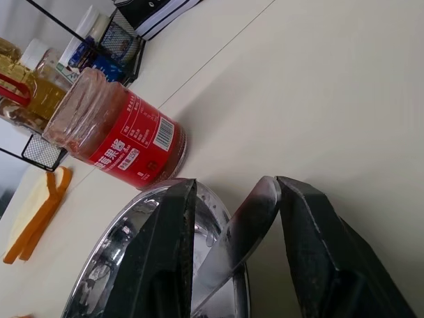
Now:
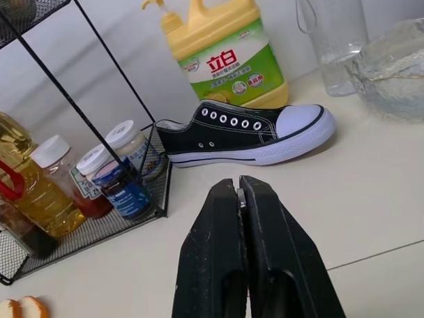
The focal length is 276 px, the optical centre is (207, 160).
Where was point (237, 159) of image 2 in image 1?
[181, 5]
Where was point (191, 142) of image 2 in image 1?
[144, 5]
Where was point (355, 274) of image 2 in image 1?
[243, 40]
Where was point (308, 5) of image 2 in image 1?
out of view
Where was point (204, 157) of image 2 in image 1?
[162, 17]
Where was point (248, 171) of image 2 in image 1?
[194, 11]
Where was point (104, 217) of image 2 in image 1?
hidden
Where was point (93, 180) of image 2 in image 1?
[69, 64]
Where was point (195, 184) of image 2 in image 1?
[158, 45]
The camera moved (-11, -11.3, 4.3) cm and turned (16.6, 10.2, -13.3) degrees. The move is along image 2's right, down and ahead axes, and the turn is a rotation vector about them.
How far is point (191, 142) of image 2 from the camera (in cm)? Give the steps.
In image 1: (144, 5)
Lens distortion: small
Without the rotation = (144, 5) rotated by (-16.6, -10.2, 13.3) degrees = (127, 78)
Disparity in x = 127 − 191 = -64 px
Pixels from centre = 127 − 207 = -80 px
Depth = (focal length × move right − pixels from centre × move ahead) / disparity = (276 × (-11) − (-80) × 4.3) / (-64) = (-3036 − (-344)) / (-64) = -2692 / (-64) = 42.1 cm
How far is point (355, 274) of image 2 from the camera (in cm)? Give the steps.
In image 1: (243, 40)
Lens distortion: small
Without the rotation = (243, 40) rotated by (-16.6, -10.2, 13.3) degrees = (208, 132)
Disparity in x = 208 − 355 = -147 px
Pixels from centre = 208 − 207 = 1 px
Depth = (focal length × move right − pixels from centre × move ahead) / disparity = (276 × (-11) − 1 × 4.3) / (-147) = (-3036 − 4.3) / (-147) = -3040.3 / (-147) = 20.7 cm
